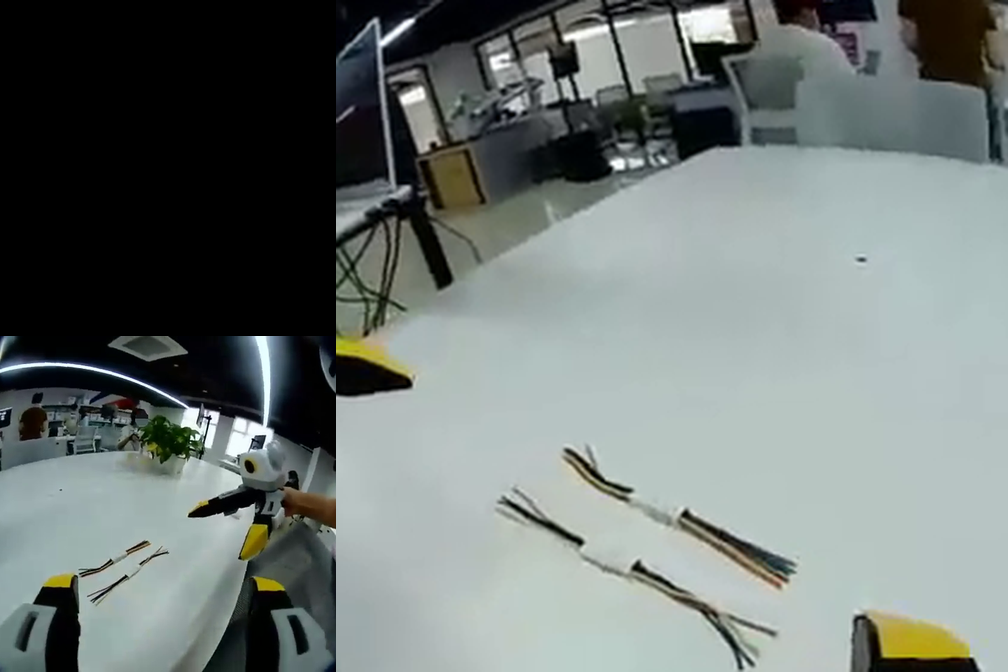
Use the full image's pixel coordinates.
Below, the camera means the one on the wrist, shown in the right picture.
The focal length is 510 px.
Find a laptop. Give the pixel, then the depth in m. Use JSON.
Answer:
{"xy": [354, 114], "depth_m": 0.585}

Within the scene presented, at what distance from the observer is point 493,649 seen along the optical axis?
195mm

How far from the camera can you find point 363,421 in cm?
38.8

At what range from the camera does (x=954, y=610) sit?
182mm

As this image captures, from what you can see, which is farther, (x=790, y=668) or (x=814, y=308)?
(x=814, y=308)

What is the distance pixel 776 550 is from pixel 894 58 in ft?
13.492

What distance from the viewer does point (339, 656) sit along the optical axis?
185 mm

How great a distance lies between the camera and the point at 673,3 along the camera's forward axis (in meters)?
4.983

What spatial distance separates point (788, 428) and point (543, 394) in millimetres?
188

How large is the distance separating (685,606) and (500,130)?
5354mm

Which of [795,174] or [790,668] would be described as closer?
[790,668]

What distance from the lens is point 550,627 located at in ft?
0.675

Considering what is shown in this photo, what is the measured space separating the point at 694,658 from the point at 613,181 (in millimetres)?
4725

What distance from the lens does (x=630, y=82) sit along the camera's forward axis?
5551 mm

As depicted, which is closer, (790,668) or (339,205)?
(790,668)

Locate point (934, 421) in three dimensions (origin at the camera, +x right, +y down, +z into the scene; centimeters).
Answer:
(17.2, 4.7, 29.2)

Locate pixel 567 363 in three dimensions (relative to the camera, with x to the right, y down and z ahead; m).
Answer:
(-0.087, 0.023, 0.415)

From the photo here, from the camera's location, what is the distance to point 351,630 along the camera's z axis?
0.659 feet
